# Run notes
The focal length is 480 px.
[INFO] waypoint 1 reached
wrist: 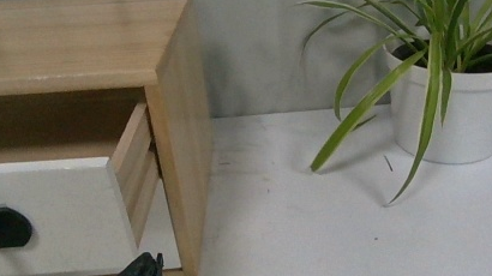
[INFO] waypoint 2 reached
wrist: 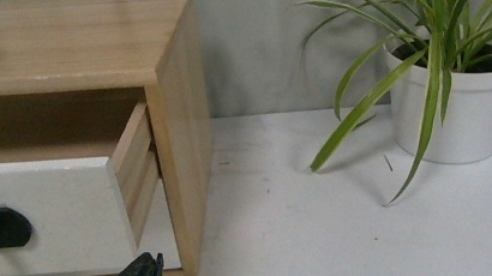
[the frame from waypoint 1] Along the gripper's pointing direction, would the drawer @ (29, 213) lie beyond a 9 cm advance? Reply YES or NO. YES
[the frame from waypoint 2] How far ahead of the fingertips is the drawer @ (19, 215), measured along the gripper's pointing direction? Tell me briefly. Approximately 13.6 cm.
